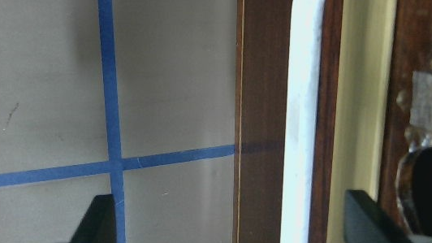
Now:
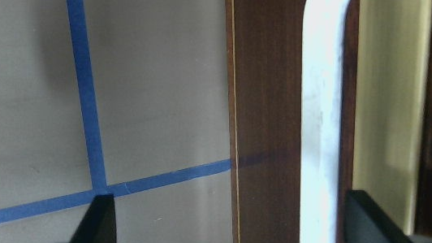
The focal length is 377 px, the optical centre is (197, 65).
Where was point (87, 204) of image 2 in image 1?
[103, 173]
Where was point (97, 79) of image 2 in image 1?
[119, 61]
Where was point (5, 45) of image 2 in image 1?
[42, 25]
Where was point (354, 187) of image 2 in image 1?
[334, 156]
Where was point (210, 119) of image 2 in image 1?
[218, 105]
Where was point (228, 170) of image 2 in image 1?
[232, 154]
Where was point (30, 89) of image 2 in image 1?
[61, 66]
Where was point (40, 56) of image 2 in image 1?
[71, 37]
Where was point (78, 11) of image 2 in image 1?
[106, 0]
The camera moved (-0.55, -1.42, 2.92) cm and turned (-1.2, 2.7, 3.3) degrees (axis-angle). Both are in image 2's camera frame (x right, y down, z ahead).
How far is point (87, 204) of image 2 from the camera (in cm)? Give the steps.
Match in image 1: (103, 173)
Lens distortion: small
Without the rotation = (103, 173) rotated by (1.2, -2.7, -3.3) degrees = (91, 172)
Parallax in y = 172 - 204 = -32 px
Pixels from centre = 172 - 65 = 107 px
Depth = (focal length · move down - pixels from centre · move ahead) / parallax = (377 · (-1.42) - 107 · 2.92) / (-32) = (-535.34 - 312.44) / (-32) = -847.78 / (-32) = 26.5 cm
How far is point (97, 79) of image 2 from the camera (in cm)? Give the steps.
Match in image 1: (119, 61)
Lens distortion: small
Without the rotation = (119, 61) rotated by (1.2, -2.7, -3.3) degrees = (100, 58)
Parallax in y = 58 - 79 = -21 px
Pixels from centre = 58 - 65 = -7 px
Depth = (focal length · move down - pixels from centre · move ahead) / parallax = (377 · (-1.42) - (-7) · 2.92) / (-21) = (-535.34 - (-20.44)) / (-21) = -514.9 / (-21) = 24.5 cm
